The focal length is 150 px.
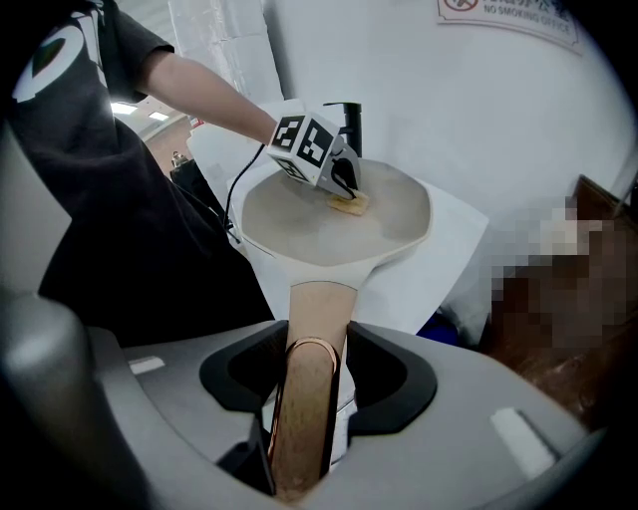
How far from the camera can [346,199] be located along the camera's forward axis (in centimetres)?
31.0

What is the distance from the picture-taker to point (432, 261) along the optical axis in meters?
0.18

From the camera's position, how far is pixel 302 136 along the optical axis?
15.9 centimetres

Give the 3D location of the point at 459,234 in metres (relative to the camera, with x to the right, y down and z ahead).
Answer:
(0.234, -0.029, 0.199)

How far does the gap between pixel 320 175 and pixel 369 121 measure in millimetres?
311

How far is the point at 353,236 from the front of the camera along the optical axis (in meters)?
0.28

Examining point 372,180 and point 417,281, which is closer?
point 417,281

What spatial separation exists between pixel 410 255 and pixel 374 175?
19.1 centimetres

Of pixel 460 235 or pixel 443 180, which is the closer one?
pixel 460 235

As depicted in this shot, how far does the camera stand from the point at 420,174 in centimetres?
32.6

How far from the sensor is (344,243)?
10.59 inches

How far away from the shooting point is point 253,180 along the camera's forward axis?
0.49 meters

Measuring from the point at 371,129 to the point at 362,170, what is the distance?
8.43 inches

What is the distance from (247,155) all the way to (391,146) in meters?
0.57

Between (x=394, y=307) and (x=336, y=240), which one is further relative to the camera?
(x=336, y=240)

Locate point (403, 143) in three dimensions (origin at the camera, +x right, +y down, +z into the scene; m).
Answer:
(0.219, -0.284, 0.315)

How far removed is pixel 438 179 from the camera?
0.29 metres

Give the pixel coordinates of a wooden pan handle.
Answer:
[319,312]
